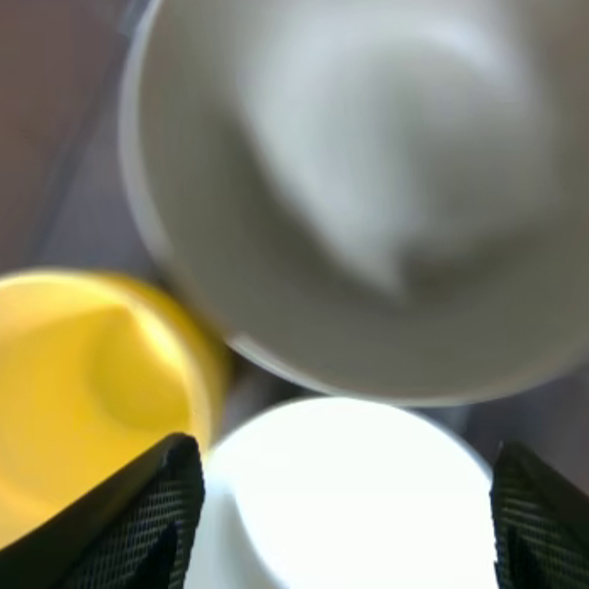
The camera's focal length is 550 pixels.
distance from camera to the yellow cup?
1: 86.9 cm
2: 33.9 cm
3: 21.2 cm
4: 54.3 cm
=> 3
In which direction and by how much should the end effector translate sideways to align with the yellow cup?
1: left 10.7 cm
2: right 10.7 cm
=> 1
